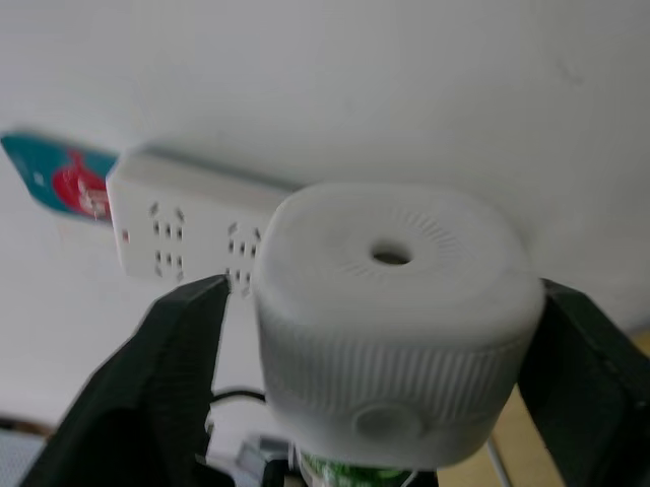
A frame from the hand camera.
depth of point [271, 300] Along the camera's viewing axis, point [271, 300] is 7.3 centimeters out.
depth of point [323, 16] Along the camera's viewing axis, point [323, 16] is 14.9 centimeters out.
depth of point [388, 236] Along the camera's viewing axis, point [388, 236] is 8.7 centimeters out.
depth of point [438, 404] Along the camera's viewing axis, point [438, 404] is 7.1 centimeters out.
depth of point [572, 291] Along the camera's viewing axis, point [572, 291] is 7.8 centimeters out.
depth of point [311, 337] Along the camera's viewing axis, point [311, 337] is 6.8 centimeters out.
